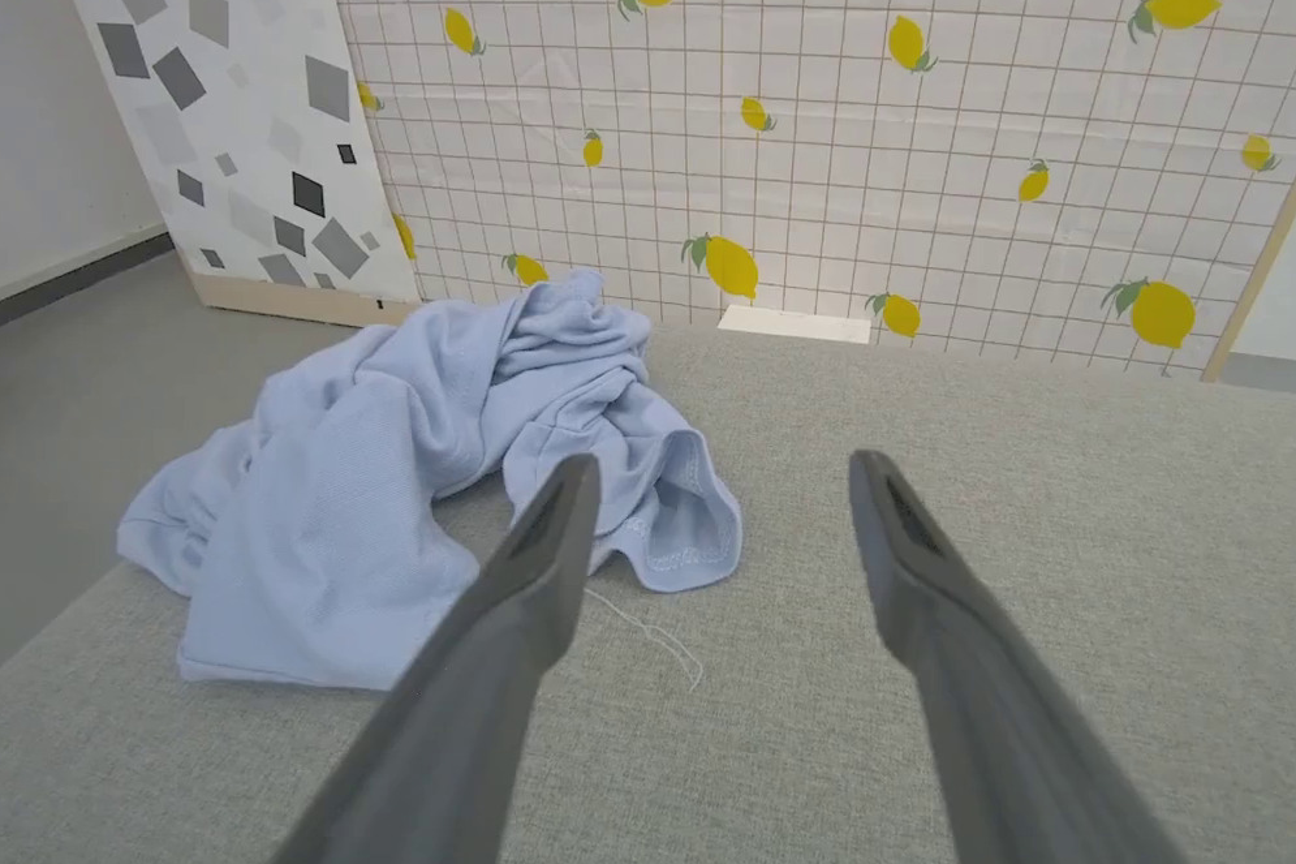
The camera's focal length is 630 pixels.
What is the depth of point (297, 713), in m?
0.22
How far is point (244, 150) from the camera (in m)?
1.04
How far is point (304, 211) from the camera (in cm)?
108.8
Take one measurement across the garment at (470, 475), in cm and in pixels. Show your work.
Physical span ≈ 24.2 cm
Endpoints: (157, 578), (676, 409)
Apparent span = √((676 − 157)² + (578 − 409)²) = 546 px
